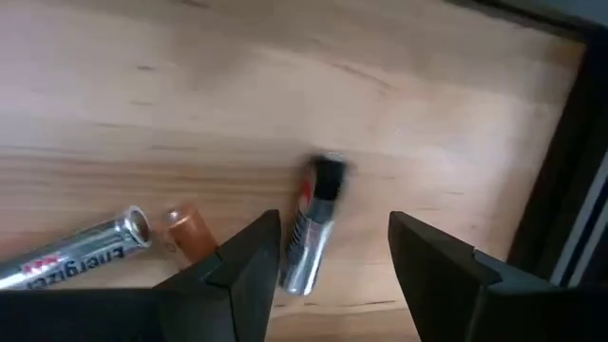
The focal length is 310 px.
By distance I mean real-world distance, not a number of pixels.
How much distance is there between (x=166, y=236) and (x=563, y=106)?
167mm

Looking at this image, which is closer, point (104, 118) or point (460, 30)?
point (104, 118)

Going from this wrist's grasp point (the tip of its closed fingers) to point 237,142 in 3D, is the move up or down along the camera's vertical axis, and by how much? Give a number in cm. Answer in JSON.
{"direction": "up", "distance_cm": 2.8}

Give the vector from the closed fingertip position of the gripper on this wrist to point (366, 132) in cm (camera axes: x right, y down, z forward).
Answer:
(0.9, -3.2, 0.1)

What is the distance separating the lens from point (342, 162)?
4.37 inches

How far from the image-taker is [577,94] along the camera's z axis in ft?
0.428

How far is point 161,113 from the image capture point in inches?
3.55

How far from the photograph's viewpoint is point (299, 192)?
0.363 feet

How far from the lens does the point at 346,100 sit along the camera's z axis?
0.105m

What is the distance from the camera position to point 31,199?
3.44 inches

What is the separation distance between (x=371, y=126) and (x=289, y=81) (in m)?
0.034

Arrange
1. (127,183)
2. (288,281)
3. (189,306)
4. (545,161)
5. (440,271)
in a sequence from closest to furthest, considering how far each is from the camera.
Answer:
(189,306) < (440,271) < (127,183) < (288,281) < (545,161)

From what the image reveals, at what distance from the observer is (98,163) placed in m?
0.089

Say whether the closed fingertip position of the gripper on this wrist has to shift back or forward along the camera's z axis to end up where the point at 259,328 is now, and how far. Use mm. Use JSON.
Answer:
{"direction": "back", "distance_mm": 30}

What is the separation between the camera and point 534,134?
13.3 cm

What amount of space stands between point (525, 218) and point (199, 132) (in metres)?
0.151

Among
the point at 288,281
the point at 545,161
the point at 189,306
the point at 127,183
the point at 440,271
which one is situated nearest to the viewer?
the point at 189,306

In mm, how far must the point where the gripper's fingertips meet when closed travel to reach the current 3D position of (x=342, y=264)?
25

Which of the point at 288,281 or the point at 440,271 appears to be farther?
the point at 288,281

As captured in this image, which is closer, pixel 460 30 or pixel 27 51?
pixel 27 51

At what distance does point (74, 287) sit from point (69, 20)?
0.262 ft

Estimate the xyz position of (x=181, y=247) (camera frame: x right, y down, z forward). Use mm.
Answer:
(-42, 25, 100)

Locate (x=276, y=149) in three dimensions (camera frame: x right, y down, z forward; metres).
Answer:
(-0.011, -0.007, 0.103)

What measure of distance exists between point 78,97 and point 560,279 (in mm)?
204

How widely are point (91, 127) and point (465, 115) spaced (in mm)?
128

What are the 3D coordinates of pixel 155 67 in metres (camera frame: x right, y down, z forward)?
(-0.044, -0.029, 0.086)

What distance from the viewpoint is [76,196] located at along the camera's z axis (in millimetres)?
90
